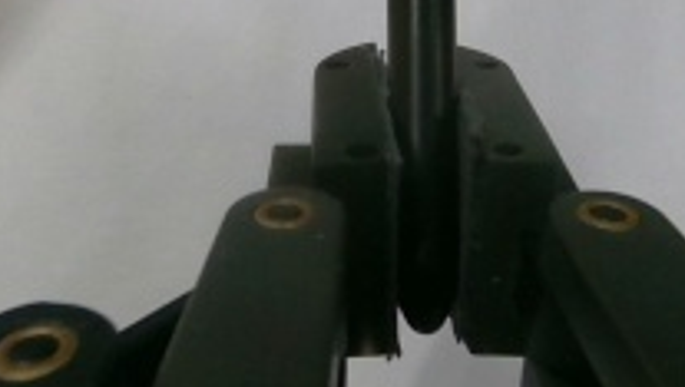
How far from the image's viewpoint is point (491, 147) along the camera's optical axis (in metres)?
0.088

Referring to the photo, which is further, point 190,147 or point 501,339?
point 190,147

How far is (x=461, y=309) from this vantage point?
0.092 metres

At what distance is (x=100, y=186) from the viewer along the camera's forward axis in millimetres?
176

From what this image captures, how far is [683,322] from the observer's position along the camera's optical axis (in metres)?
0.063

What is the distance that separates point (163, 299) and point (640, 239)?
113 mm

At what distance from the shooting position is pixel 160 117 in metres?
0.182

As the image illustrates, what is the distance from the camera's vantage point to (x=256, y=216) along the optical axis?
81mm

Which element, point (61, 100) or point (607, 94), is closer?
point (607, 94)

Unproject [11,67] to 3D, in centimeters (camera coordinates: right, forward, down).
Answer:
(-9.0, 19.7, -3.4)

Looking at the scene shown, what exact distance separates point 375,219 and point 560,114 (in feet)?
0.307

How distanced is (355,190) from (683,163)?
0.101m

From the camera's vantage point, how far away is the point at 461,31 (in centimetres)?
18.0

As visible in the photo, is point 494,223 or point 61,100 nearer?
point 494,223

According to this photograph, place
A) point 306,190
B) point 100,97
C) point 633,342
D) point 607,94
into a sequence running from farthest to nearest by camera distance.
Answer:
point 100,97 > point 607,94 > point 306,190 > point 633,342

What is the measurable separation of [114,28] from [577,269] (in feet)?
0.529

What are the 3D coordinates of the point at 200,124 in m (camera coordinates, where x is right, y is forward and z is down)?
(-0.035, 0.180, -0.017)

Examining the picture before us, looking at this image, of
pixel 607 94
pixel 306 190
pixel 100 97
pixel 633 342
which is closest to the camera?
pixel 633 342

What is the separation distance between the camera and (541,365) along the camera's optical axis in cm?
8.4

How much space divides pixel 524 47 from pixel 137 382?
134mm

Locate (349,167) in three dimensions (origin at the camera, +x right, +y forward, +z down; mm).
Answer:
(1, 87, -3)

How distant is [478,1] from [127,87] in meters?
0.094

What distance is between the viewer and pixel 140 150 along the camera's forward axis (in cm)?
17.9
